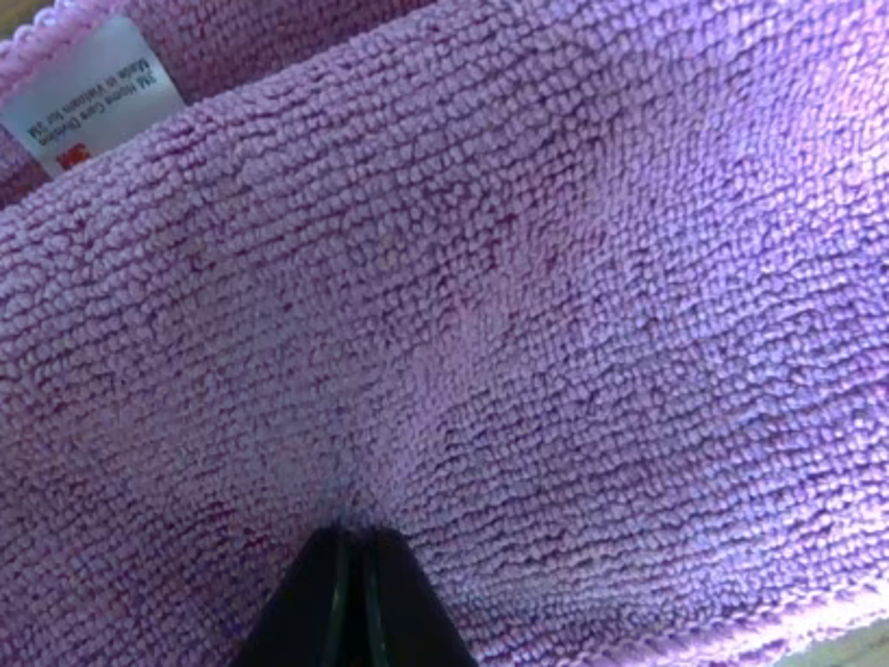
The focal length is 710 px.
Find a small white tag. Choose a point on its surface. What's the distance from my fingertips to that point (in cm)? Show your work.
Where the fingertips would meet: at (344, 564), depth: about 9.5 cm
Small white tag: at (101, 94), depth: about 8.8 cm
Forward = object depth - fingertip depth = 8.8 - 9.5 = -0.7 cm
Right of the fingertips: about -3.0 cm
Down from the fingertips: about -6.1 cm
Distance = sqrt(forward^2 + right^2 + down^2) = sqrt((-0.7)^2 + (-3.0)^2 + (-6.1)^2) = 6.8 cm
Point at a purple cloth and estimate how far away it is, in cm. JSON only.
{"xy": [546, 287], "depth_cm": 8.7}
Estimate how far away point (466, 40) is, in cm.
8.0
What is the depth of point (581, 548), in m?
0.088
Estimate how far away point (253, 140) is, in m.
0.081
